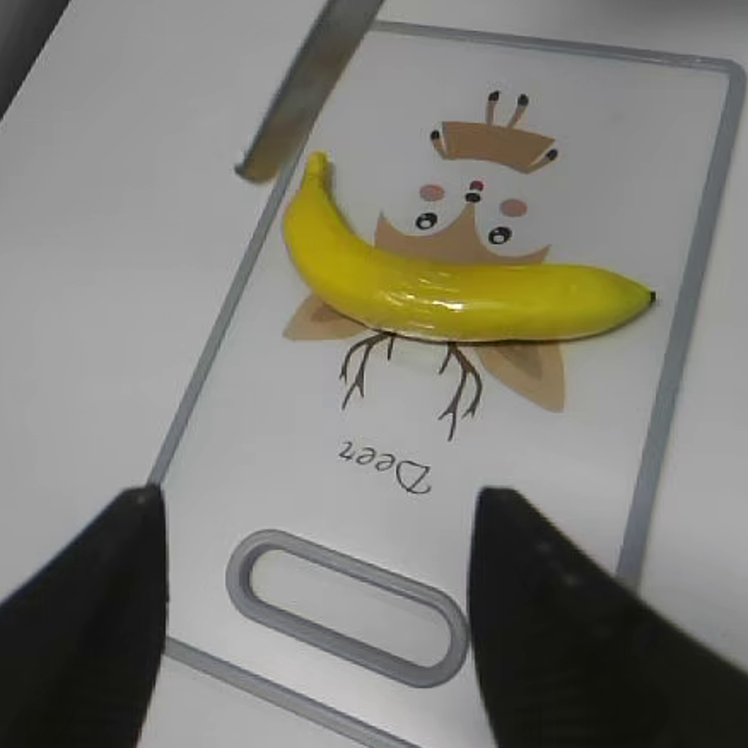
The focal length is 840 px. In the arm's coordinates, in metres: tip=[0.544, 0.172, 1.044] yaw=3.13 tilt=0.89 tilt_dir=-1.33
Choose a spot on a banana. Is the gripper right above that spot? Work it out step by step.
Banana: pixel (400, 294)
Where the gripper would land: (497, 706)
Gap right in the image ~ -0.022 m
Gap up in the image ~ 0.170 m
Image right, in the arm's axes = (cos(yaw), sin(yaw)) = (cos(3.13), sin(3.13)) = (-1.000, 0.012)
Image up, in the arm's axes = (-sin(yaw), cos(yaw)) = (-0.012, -1.000)
Move = gap right * image right + gap up * image up = -0.022 * (-1.000, 0.012) + 0.170 * (-0.012, -1.000) = (0.020, -0.170) m
Goal = tip + move = (0.544, 0.172) + (0.020, -0.170) = (0.564, 0.002) m
Distance to move = sqrt(0.020**2 + (-0.170)**2) = 0.171 m
Lined up (within 0.02 m)? 0.171 >= 0.02, so no
